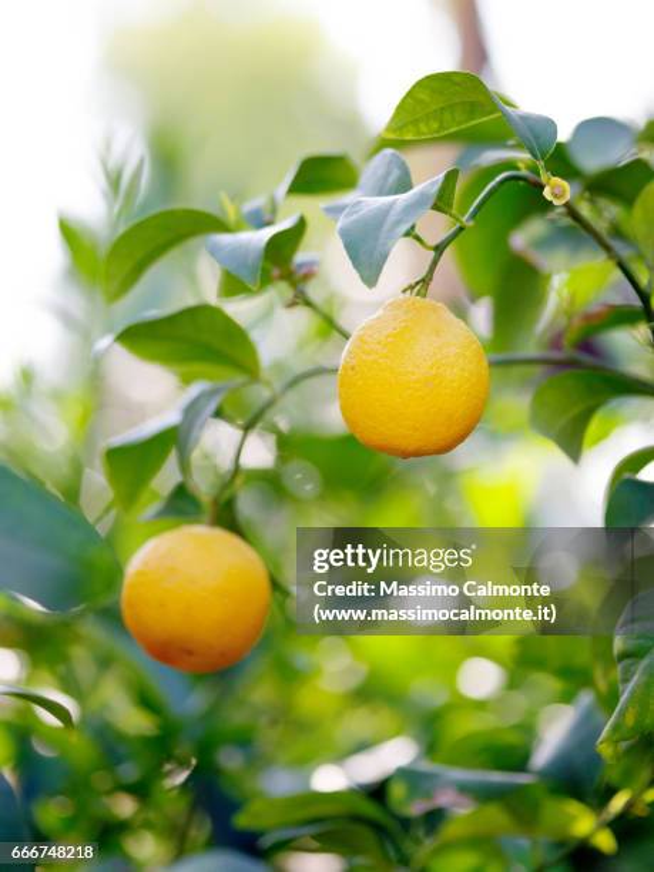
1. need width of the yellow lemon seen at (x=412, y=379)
0.067 metres
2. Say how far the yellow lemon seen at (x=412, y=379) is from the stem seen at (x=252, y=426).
0.148 metres
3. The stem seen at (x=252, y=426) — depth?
0.805 metres
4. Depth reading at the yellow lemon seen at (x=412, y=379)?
0.678 metres
